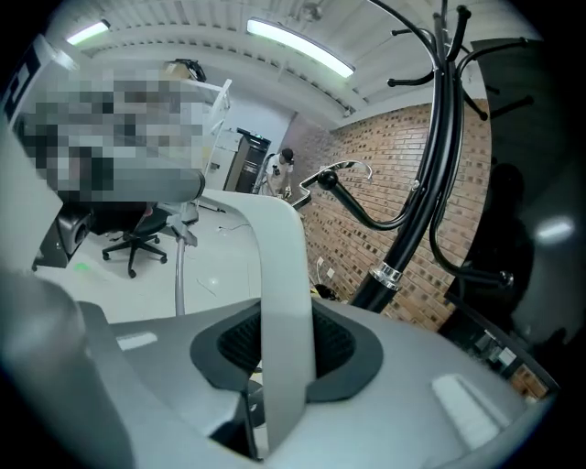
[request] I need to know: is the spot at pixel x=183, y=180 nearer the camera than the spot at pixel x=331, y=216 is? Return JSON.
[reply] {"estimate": true}
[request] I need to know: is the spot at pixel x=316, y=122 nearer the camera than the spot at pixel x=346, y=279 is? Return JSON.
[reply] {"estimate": false}
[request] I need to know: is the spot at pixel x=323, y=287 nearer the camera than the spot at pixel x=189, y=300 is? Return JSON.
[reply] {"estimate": false}
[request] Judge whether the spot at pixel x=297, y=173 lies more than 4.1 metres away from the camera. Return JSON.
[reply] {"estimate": false}
